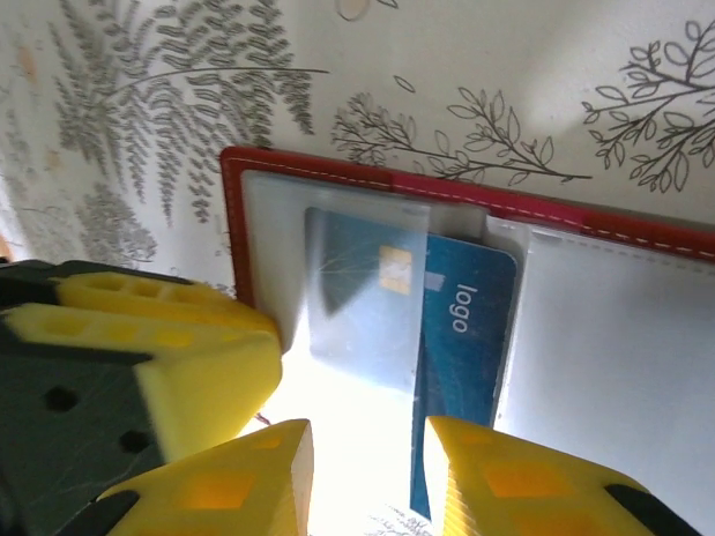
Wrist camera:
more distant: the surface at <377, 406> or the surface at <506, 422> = The surface at <377, 406>.
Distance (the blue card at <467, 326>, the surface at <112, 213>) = 17.2 cm.
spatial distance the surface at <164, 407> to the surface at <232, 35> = 9.6 cm.
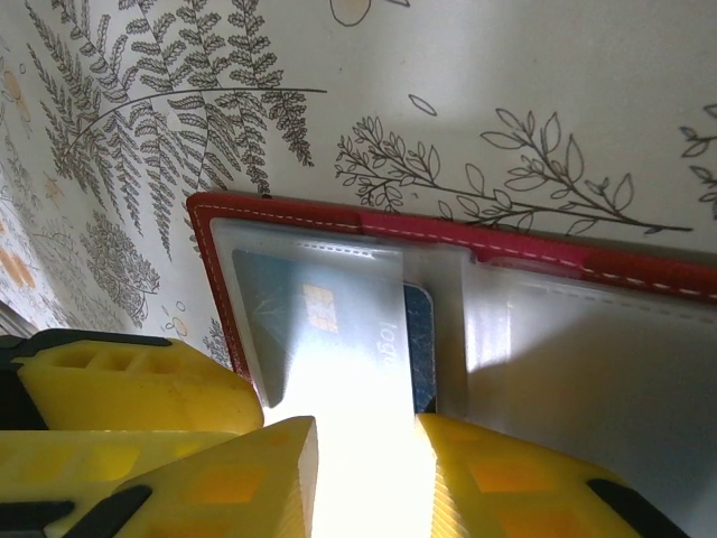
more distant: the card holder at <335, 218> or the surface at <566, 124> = The card holder at <335, 218>.
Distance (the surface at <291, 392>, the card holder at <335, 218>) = 5.5 cm.
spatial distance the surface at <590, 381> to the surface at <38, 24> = 18.9 cm.
